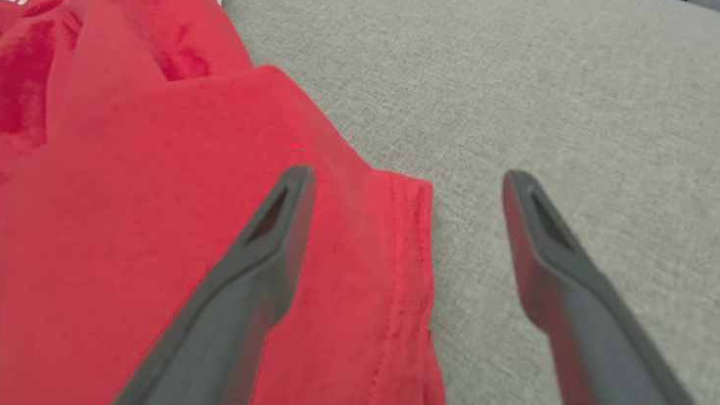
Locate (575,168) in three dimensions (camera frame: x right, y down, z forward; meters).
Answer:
(0.089, -0.014, 0.189)

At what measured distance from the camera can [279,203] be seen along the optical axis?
3.79 inches

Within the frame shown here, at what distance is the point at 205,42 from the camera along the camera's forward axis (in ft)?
0.627

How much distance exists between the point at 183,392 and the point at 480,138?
0.167 meters

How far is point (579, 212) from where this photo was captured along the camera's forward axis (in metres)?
0.177

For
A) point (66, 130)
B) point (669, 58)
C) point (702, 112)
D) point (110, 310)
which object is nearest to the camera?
point (110, 310)

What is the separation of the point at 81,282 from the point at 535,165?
0.544 feet

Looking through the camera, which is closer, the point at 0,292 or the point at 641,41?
the point at 0,292

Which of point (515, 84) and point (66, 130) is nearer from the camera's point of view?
point (66, 130)

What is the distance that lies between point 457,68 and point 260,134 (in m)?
0.118

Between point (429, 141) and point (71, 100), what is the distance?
5.47 inches

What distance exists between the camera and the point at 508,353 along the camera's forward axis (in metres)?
0.151

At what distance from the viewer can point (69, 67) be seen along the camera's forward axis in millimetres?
200

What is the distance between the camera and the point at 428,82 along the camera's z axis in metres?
0.231

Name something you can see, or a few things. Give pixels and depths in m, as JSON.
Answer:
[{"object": "garment", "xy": [112, 180], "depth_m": 0.169}]

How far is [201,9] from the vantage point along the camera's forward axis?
20.0 centimetres

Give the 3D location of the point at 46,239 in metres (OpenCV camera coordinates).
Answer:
(-0.100, 0.011, 0.165)

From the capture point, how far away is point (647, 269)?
160 mm
